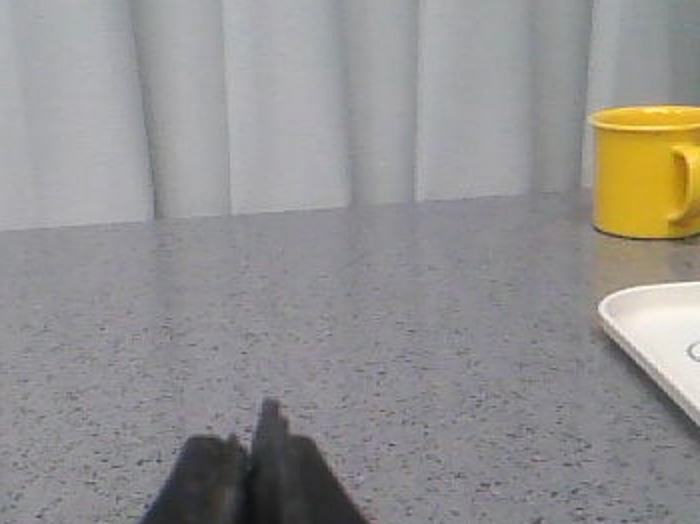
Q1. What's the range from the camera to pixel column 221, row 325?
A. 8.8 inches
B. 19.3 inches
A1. B

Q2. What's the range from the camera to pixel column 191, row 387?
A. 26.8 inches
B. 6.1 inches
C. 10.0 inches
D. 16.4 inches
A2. D

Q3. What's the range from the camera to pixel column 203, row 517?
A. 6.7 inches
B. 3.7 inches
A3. B

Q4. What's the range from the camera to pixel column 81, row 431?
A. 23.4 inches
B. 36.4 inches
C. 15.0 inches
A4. C

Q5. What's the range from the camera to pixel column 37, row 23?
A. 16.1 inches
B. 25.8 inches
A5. B

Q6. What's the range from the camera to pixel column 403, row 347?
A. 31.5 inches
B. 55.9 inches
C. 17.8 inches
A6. C

